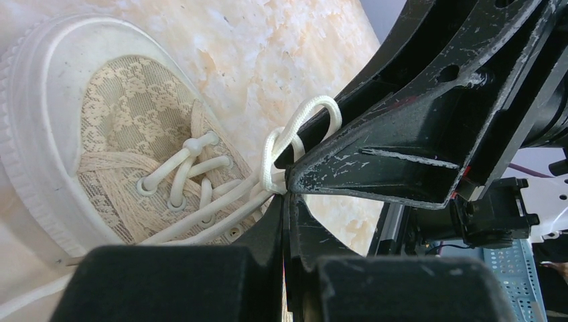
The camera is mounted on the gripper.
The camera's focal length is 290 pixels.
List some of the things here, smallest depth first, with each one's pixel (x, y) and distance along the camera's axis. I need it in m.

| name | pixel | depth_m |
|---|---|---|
| beige canvas shoe | [104, 139] | 0.126 |
| light blue plastic basket | [514, 266] | 0.670 |

